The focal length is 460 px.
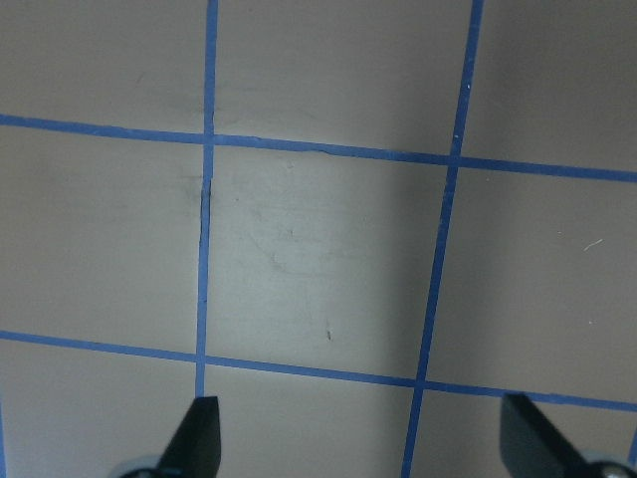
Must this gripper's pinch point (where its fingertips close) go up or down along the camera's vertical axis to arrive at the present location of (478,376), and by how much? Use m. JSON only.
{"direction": "down", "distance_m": 0.090}

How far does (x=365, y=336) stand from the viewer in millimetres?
489

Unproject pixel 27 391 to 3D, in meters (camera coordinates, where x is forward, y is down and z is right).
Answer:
(0.531, 0.178, -0.343)

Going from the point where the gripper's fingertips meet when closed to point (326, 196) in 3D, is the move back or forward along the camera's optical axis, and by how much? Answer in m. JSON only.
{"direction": "forward", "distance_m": 0.299}

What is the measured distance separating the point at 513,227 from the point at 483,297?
0.08 m

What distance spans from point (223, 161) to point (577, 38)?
0.35m

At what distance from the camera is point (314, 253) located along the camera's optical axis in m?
0.47

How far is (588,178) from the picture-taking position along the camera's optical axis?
0.44 metres

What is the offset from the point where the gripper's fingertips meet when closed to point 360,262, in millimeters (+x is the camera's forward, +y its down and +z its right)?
(311, -34, 27)

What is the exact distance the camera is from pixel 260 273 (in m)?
0.48

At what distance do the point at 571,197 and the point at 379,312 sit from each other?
0.717 ft

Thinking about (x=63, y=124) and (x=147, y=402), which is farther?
(x=147, y=402)

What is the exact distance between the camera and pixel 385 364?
0.49 m

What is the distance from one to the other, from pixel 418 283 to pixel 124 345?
0.33 metres

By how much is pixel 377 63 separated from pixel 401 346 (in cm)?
28.6

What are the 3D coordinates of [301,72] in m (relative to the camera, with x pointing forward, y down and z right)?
(0.435, -0.157, -0.021)

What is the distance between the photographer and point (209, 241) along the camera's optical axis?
0.48 m

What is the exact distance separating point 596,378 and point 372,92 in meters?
0.38

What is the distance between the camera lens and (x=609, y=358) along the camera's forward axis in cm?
47.7

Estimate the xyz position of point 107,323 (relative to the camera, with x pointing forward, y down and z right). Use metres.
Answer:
(0.505, 0.093, -0.236)

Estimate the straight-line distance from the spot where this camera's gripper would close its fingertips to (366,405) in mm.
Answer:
370

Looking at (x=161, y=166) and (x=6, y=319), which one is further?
(x=6, y=319)

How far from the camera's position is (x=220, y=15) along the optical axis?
42.9 cm

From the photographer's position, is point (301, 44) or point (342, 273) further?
point (342, 273)

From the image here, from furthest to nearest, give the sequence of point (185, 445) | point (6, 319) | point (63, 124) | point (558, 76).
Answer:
1. point (6, 319)
2. point (63, 124)
3. point (558, 76)
4. point (185, 445)

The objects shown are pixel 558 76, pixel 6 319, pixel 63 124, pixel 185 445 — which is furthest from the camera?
pixel 6 319

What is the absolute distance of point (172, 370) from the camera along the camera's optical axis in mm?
513
